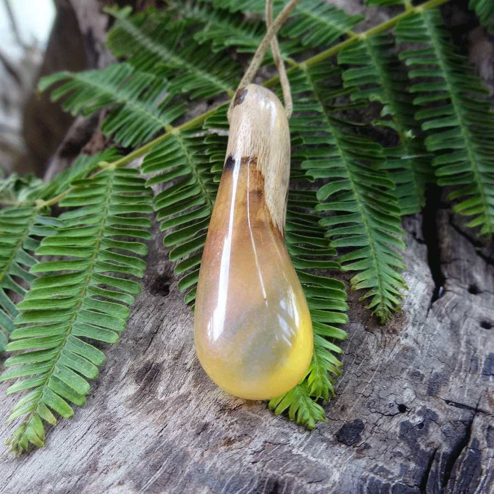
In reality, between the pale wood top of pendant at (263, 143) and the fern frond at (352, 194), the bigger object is the fern frond.
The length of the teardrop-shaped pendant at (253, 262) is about 5.1 cm.
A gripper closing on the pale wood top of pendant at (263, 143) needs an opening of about 1.1 cm.
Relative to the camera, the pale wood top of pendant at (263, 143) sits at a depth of 11.5 cm.
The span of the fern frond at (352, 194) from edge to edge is 1.5 cm.
